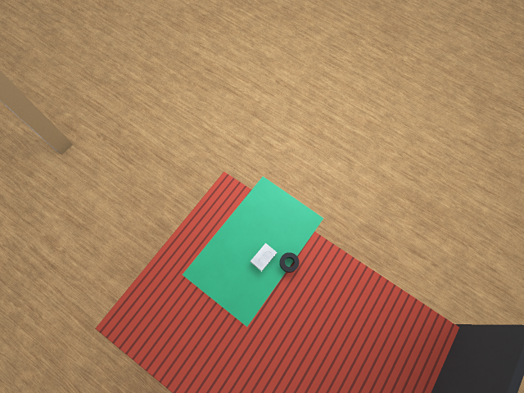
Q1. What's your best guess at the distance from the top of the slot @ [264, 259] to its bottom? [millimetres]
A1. 4

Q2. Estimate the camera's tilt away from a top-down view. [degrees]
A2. 21

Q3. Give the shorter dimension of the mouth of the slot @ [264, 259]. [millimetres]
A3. 24

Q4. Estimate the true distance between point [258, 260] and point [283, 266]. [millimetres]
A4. 83

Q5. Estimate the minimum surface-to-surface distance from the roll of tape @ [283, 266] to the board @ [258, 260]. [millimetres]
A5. 19

